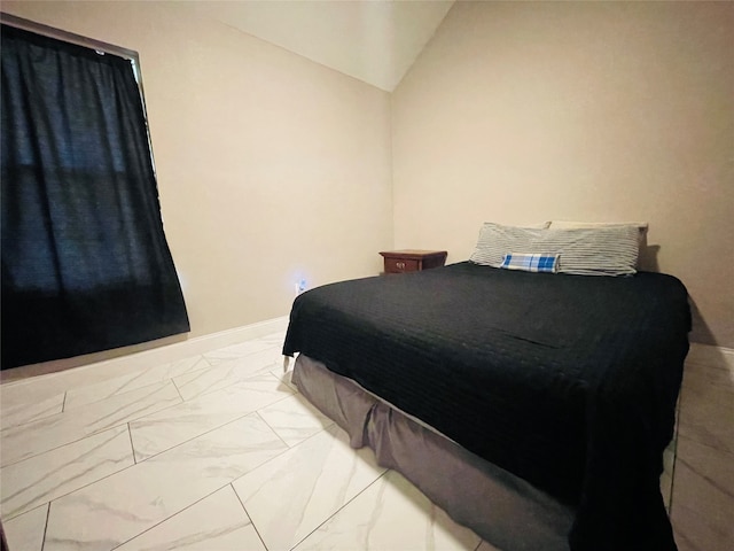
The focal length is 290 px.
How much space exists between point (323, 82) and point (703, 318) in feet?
11.1

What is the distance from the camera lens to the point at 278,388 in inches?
67.3

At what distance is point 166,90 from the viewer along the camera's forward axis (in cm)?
194

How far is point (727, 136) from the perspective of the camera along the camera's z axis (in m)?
1.63

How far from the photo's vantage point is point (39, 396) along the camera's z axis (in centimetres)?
166

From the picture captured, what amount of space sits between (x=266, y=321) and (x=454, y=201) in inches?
84.0

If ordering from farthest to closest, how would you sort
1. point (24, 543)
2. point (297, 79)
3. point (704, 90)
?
point (297, 79)
point (704, 90)
point (24, 543)

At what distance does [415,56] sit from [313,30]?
3.68ft

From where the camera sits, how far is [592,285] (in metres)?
1.51

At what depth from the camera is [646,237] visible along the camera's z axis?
192 cm

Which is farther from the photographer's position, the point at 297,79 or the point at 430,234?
the point at 430,234

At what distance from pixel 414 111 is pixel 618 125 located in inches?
71.0

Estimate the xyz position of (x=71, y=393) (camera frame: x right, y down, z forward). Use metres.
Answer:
(-1.75, 0.70, 1.70)

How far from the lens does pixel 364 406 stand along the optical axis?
1.24 metres

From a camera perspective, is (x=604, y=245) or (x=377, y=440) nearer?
(x=377, y=440)

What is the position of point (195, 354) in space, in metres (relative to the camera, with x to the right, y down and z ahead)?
(-1.30, 0.60, 2.18)

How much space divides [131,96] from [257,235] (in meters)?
1.15

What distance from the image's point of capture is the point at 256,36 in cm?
226

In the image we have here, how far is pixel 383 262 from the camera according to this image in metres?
3.41

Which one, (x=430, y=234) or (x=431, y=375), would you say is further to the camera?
(x=430, y=234)

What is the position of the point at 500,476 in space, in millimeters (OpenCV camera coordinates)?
(390, 588, 839)

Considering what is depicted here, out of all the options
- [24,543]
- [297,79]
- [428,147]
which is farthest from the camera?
[428,147]

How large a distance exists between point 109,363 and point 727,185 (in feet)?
12.8
